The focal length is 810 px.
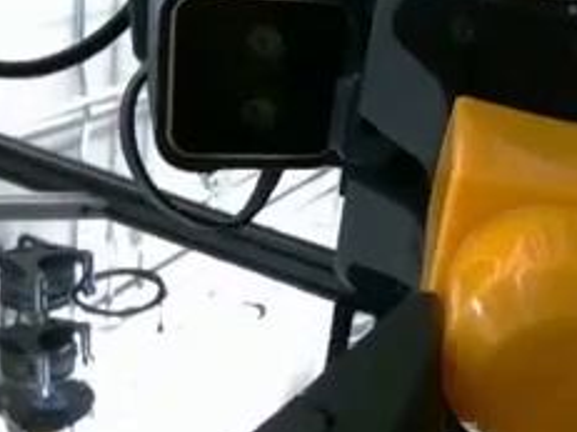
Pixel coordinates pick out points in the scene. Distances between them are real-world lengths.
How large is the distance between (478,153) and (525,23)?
6.2 cm

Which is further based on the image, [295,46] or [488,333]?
[295,46]

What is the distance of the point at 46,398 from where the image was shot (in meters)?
3.03

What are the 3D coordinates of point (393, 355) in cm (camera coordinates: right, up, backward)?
(1.1, -1.4, -8.3)

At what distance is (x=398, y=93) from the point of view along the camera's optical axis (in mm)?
164

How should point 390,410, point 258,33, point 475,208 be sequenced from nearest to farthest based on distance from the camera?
point 390,410
point 475,208
point 258,33

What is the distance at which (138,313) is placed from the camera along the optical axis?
334.8cm

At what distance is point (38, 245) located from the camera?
2869 millimetres

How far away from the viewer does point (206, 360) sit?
3.91m

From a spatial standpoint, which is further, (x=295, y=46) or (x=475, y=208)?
(x=295, y=46)

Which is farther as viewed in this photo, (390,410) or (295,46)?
(295,46)

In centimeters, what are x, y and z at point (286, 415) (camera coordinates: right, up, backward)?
(0.0, -1.7, -7.1)

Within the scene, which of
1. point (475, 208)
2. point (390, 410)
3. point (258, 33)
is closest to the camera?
point (390, 410)

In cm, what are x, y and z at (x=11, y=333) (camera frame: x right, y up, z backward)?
(-89.9, -39.1, -296.8)

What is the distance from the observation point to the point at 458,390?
8.9cm

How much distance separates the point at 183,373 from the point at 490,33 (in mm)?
3735

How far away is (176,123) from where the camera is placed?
0.21m

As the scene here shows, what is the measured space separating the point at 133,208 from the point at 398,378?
2.383 feet

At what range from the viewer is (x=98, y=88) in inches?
122.26

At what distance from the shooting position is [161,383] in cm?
366.5

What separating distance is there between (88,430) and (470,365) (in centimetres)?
345.8

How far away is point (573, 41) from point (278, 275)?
58.5cm
